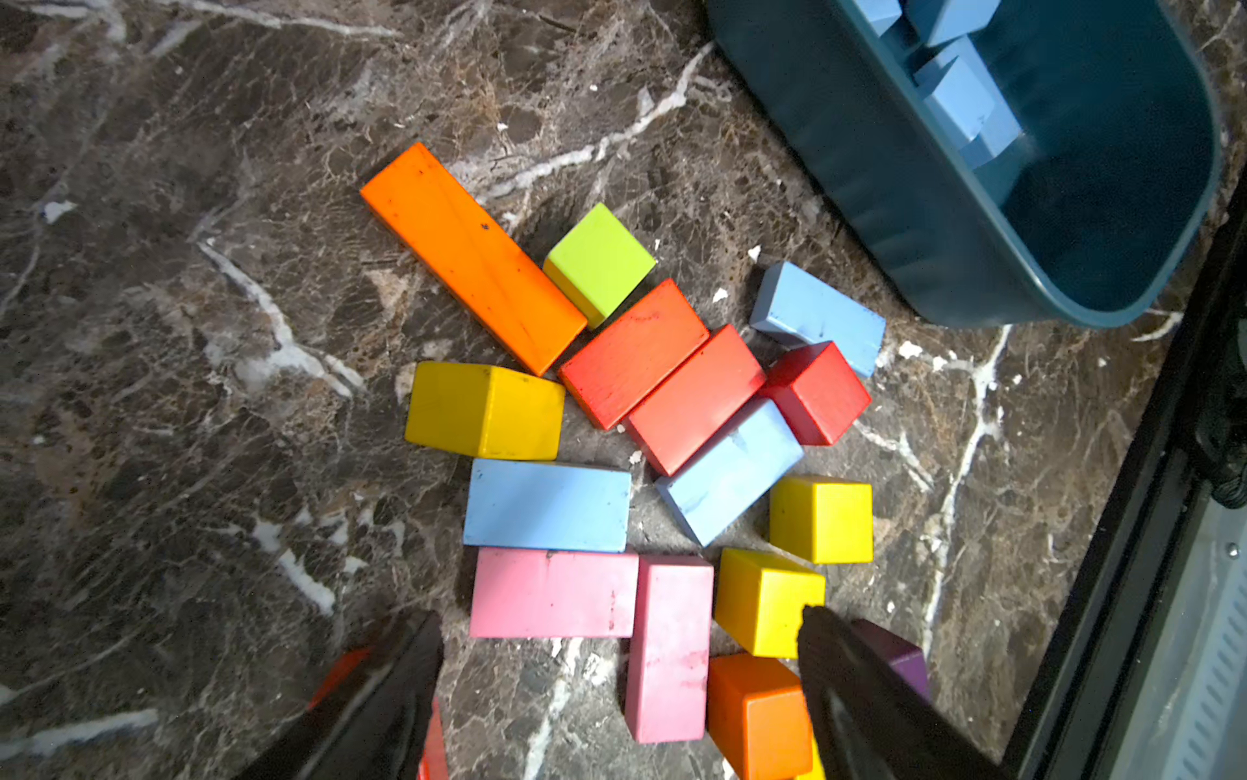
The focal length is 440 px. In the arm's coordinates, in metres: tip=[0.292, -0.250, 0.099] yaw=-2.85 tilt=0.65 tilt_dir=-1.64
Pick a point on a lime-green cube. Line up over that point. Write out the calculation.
Lime-green cube: at (599, 261)
Spot straight below the gripper: (565, 552)
Offset right in the picture ≈ 0.009 m
Offset up in the picture ≈ 0.097 m
Picture right, in the arm's axes = (cos(yaw), sin(yaw)) = (cos(-2.85), sin(-2.85)) = (-0.958, -0.287)
Picture up, in the arm's axes = (-sin(yaw), cos(yaw)) = (0.287, -0.958)
Move = offset right × picture right + offset up × picture up = 0.009 × (-0.958, -0.287) + 0.097 × (0.287, -0.958) = (0.019, -0.096) m
Target = tip + move = (0.292, -0.250) + (0.019, -0.096) = (0.311, -0.346) m
Distance to move = √(0.019² + (-0.096)²) = 0.098 m
Lined up before moving (within 0.02 m)? 0.098 ≥ 0.02, so no
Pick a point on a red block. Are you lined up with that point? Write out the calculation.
Red block: at (677, 418)
Spot straight below the gripper: (565, 552)
Offset right in the picture ≈ 0.045 m
Offset up in the picture ≈ 0.046 m
Picture right, in the arm's axes = (cos(yaw), sin(yaw)) = (cos(-2.85), sin(-2.85)) = (-0.958, -0.287)
Picture up, in the arm's axes = (-sin(yaw), cos(yaw)) = (0.287, -0.958)
Move = offset right × picture right + offset up × picture up = 0.045 × (-0.958, -0.287) + 0.046 × (0.287, -0.958) = (-0.030, -0.057) m
Target = tip + move = (0.292, -0.250) + (-0.030, -0.057) = (0.262, -0.307) m
Distance to move = √((-0.030)² + (-0.057)²) = 0.064 m
Lined up (within 0.02 m)? 0.064 ≥ 0.02, so no
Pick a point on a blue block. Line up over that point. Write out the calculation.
Blue block: at (534, 505)
Spot straight below the gripper: (565, 552)
Offset right in the picture ≈ -0.011 m
Offset up in the picture ≈ 0.016 m
Picture right, in the arm's axes = (cos(yaw), sin(yaw)) = (cos(-2.85), sin(-2.85)) = (-0.958, -0.287)
Picture up, in the arm's axes = (-sin(yaw), cos(yaw)) = (0.287, -0.958)
Move = offset right × picture right + offset up × picture up = -0.011 × (-0.958, -0.287) + 0.016 × (0.287, -0.958) = (0.015, -0.012) m
Target = tip + move = (0.292, -0.250) + (0.015, -0.012) = (0.307, -0.262) m
Distance to move = √(0.015² + (-0.012)²) = 0.019 m
Lined up before moving (within 0.02 m)? 0.019 < 0.02, so yes
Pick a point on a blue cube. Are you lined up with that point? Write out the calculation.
Blue cube: at (803, 312)
Spot straight below the gripper: (565, 552)
Offset right in the picture ≈ 0.106 m
Offset up in the picture ≈ 0.090 m
Picture right, in the arm's axes = (cos(yaw), sin(yaw)) = (cos(-2.85), sin(-2.85)) = (-0.958, -0.287)
Picture up, in the arm's axes = (-sin(yaw), cos(yaw)) = (0.287, -0.958)
Move = offset right × picture right + offset up × picture up = 0.106 × (-0.958, -0.287) + 0.090 × (0.287, -0.958) = (-0.076, -0.117) m
Target = tip + move = (0.292, -0.250) + (-0.076, -0.117) = (0.216, -0.367) m
Distance to move = √((-0.076)² + (-0.117)²) = 0.140 m
Lined up (within 0.02 m)? 0.140 ≥ 0.02, so no
